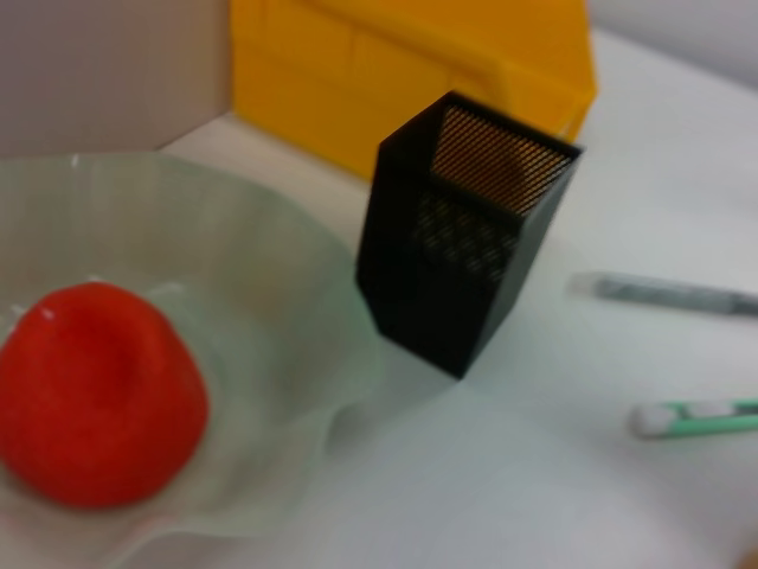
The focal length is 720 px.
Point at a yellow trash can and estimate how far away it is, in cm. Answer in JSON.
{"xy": [333, 74], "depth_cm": 44.0}
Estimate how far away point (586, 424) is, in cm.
35.6
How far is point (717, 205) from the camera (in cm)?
51.4
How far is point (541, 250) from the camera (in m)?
0.446
